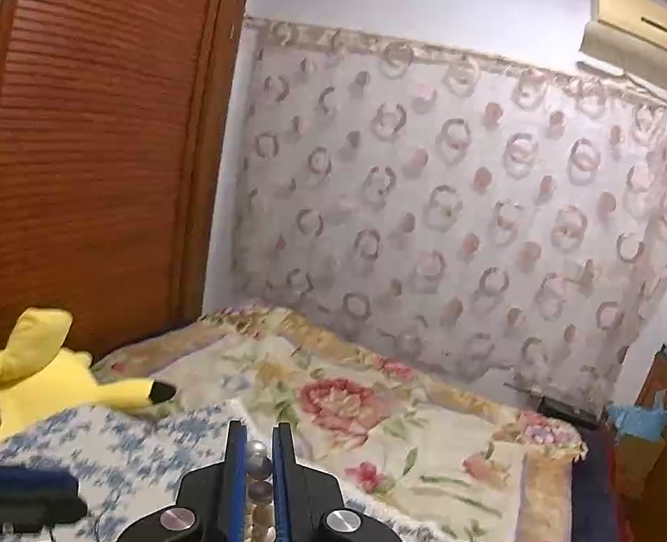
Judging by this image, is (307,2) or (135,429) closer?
(135,429)

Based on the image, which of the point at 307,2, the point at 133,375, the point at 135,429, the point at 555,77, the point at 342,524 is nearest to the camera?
the point at 342,524

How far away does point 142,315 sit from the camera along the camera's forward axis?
1.262 metres

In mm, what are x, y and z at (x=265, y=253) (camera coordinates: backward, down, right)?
(-2348, -96, -371)

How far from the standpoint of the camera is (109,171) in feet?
3.261

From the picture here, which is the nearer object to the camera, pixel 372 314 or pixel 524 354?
pixel 524 354

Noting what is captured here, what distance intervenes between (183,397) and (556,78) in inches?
80.49

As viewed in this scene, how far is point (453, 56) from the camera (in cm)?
185.2

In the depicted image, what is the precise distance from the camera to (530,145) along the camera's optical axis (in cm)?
180.9

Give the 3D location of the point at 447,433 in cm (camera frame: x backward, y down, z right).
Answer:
(-112.2, 44.5, 33.7)

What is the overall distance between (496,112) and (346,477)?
5.651ft

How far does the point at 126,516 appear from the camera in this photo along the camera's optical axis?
1.103 ft

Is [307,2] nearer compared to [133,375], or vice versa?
[133,375]

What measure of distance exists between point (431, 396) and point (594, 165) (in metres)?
1.355

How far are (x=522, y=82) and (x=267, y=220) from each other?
1.528 metres

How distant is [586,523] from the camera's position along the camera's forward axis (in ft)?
2.659

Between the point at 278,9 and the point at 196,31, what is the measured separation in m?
1.214

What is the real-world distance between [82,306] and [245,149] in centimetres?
150.4

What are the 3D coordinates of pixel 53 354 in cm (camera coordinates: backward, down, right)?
(-64.2, 14.1, -50.1)

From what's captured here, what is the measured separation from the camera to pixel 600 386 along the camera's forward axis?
1.787m

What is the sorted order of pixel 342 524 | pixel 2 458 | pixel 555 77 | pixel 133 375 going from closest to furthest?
pixel 342 524
pixel 2 458
pixel 133 375
pixel 555 77

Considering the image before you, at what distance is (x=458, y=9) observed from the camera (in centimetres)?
180.5

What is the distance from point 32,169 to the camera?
2.497 ft
